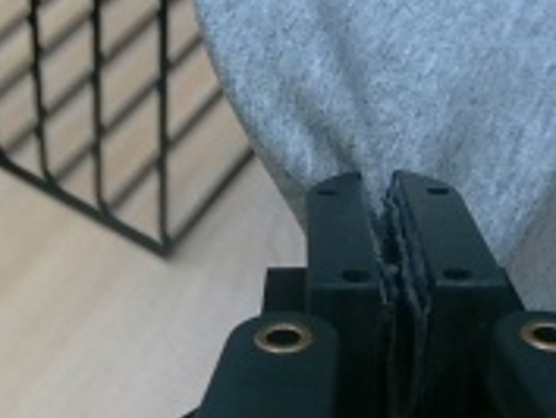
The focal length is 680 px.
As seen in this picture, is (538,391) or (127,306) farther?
(127,306)

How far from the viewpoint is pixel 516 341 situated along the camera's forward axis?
72mm

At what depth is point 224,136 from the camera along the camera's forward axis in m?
0.292

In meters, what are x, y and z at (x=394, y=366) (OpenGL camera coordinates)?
(0.016, -0.022, -0.091)

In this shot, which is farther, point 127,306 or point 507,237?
point 127,306

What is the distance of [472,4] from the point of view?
0.160 metres

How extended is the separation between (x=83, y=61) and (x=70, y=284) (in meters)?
0.127

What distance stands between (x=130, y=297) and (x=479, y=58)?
6.05 inches

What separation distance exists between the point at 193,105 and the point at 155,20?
65mm

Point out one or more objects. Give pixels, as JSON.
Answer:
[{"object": "rack", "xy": [54, 55]}]

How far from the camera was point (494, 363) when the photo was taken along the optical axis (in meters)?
0.073

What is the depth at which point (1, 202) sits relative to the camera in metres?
0.288

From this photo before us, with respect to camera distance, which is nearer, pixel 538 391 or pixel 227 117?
pixel 538 391

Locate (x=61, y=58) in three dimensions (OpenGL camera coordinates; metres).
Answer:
(-0.103, 0.072, -0.340)

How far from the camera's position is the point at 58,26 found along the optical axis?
35.5 centimetres

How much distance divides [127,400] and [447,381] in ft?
0.535

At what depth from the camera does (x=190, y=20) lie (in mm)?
343

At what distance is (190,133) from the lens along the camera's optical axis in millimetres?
296
